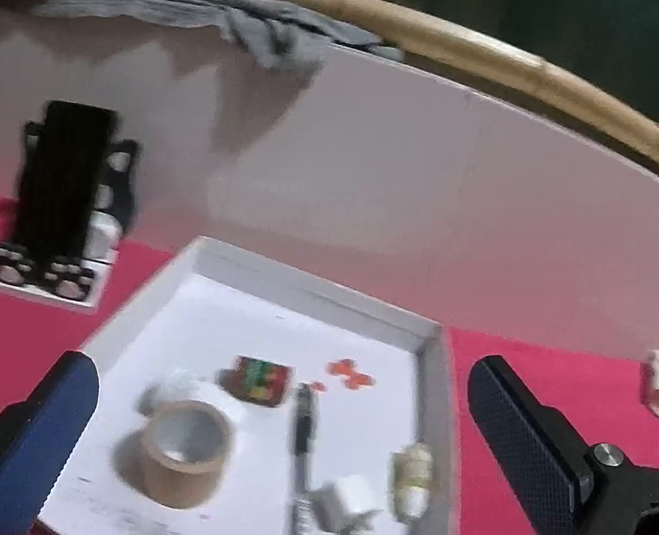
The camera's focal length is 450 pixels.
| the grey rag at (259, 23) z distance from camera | 13.5 inches |
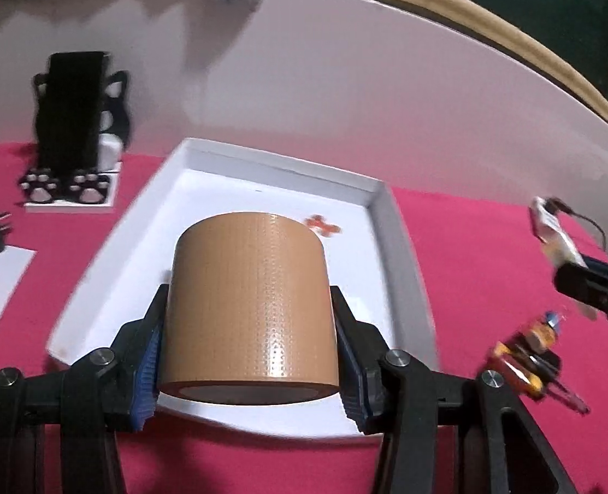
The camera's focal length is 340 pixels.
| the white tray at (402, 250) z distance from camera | 12.8 inches |
